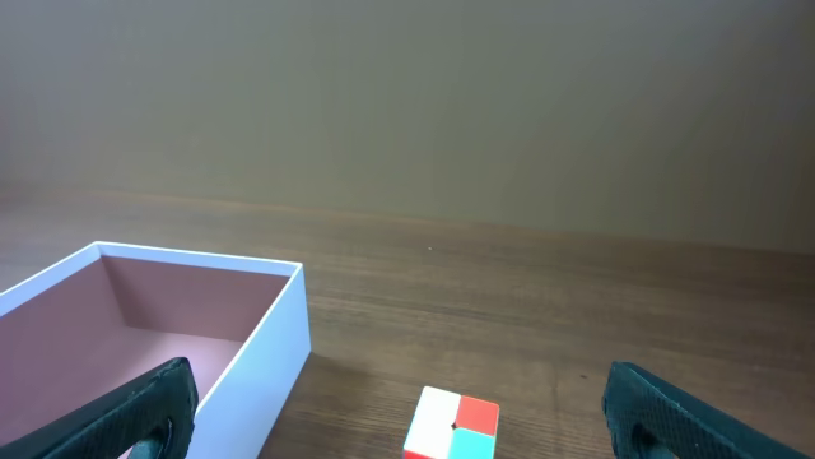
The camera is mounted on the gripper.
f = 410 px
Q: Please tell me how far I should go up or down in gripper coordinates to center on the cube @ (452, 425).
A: Down 14.1 centimeters
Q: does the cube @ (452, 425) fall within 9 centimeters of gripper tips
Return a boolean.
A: False
